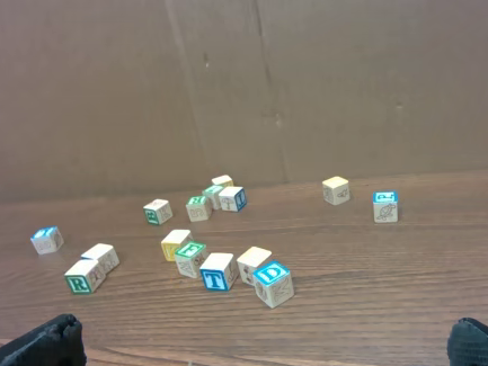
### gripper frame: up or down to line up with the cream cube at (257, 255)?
Shift down.

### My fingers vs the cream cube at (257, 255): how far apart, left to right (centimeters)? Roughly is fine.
My estimate is 2 centimeters to the left.

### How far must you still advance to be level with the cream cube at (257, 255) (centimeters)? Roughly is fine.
I'd say 27 centimeters.

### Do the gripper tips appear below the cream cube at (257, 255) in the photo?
Yes.

